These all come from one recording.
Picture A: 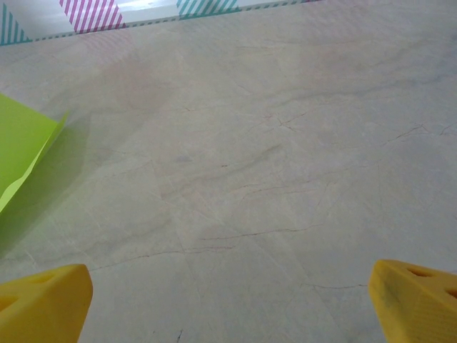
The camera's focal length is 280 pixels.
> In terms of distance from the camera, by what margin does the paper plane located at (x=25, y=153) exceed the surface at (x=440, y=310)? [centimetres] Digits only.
17.0
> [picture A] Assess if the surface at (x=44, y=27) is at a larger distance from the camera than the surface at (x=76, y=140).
yes
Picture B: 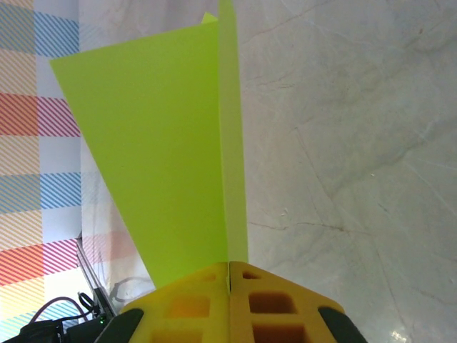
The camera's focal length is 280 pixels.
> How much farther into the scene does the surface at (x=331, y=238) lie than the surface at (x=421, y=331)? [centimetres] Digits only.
3.0
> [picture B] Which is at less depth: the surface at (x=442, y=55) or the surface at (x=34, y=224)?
surface at (x=442, y=55)
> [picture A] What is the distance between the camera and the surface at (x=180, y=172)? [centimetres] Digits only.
20.7
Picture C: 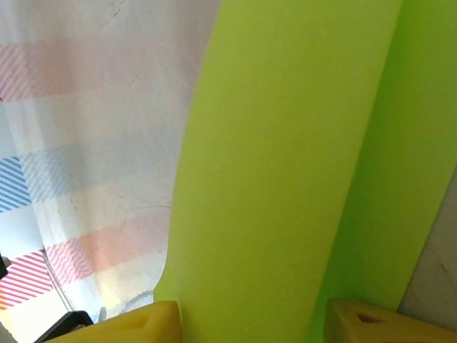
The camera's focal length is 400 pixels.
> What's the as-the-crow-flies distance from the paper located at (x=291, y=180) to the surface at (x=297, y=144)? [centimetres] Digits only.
0.7
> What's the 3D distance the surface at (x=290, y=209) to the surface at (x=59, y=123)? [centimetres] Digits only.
27.2
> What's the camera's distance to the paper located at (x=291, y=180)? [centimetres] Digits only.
7.3
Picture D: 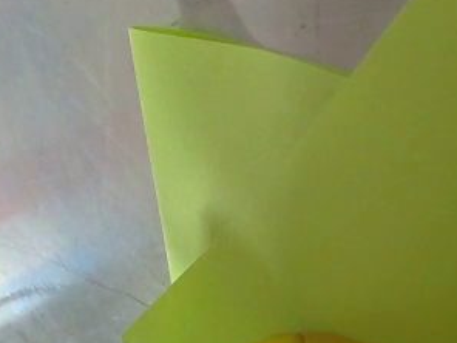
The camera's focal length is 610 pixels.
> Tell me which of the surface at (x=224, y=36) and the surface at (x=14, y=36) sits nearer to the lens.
surface at (x=224, y=36)
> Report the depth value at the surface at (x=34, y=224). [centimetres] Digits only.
16.2
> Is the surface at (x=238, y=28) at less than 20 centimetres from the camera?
yes
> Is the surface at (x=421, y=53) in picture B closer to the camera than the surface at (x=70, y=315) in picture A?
no
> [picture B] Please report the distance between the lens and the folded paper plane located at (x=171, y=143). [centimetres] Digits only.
10.9
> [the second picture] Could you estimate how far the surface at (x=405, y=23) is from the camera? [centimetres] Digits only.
11.0
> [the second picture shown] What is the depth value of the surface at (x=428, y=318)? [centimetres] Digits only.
10.9
